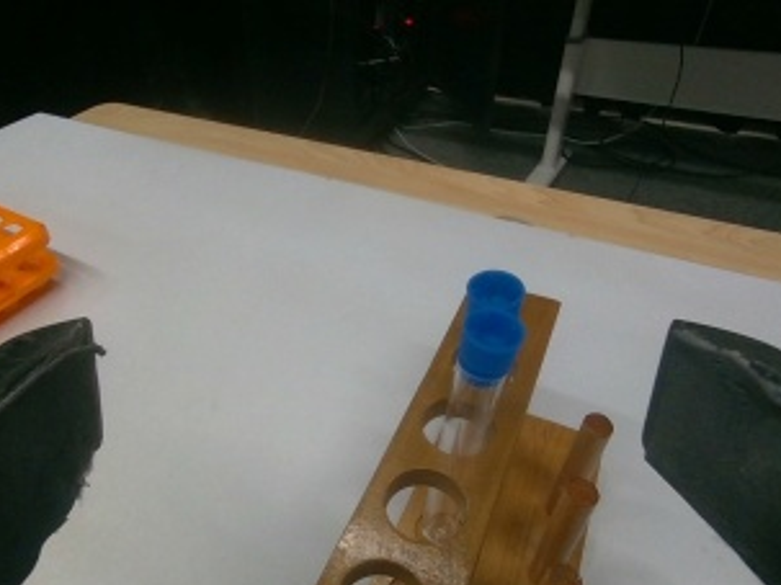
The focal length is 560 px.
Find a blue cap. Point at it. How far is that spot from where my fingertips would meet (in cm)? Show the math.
Where the fingertips would meet: at (357, 341), depth: about 11.2 cm
Blue cap: at (493, 331), depth: about 15.6 cm
Forward = object depth - fingertip depth = 15.6 - 11.2 = 4.4 cm
Right of the fingertips: about 4.1 cm
Down from the fingertips: about 0.0 cm
Straight-line distance = sqrt(forward^2 + right^2 + down^2) = sqrt(4.4^2 + 4.1^2 + 0.0^2) = 6.0 cm
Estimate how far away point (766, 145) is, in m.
1.72
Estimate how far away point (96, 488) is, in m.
0.26
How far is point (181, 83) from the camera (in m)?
1.68
